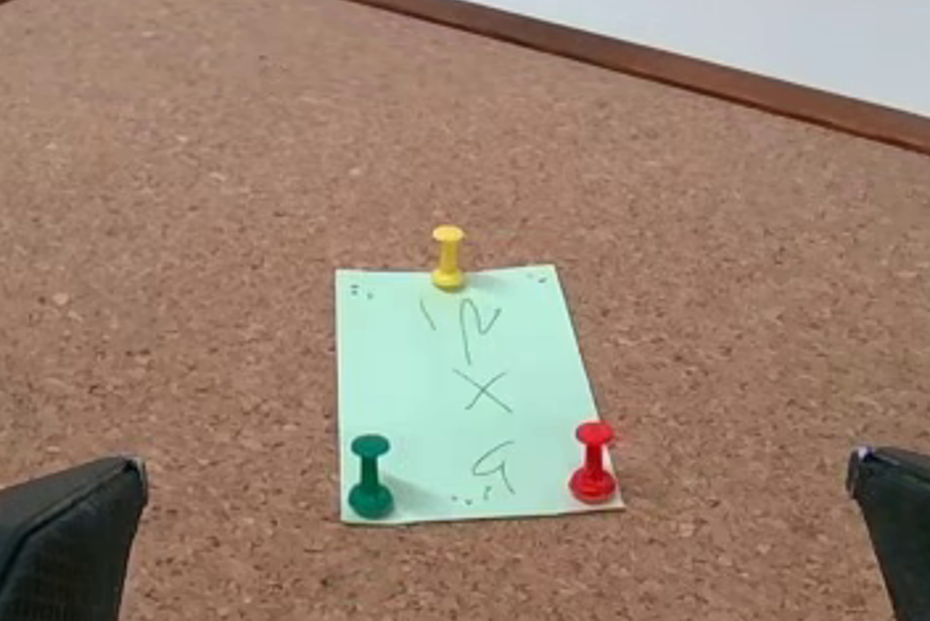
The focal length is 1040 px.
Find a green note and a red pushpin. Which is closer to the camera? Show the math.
Green note: at (474, 397), depth ≈ 20.6 cm
Red pushpin: at (595, 463), depth ≈ 18.5 cm
Depths: 18.5 < 20.6
Closer to the camera: red pushpin
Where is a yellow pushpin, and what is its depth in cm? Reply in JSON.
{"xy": [445, 257], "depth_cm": 23.1}
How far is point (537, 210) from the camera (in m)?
0.259
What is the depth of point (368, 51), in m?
0.331
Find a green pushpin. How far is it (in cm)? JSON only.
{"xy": [368, 487], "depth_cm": 18.3}
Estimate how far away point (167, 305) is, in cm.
22.9
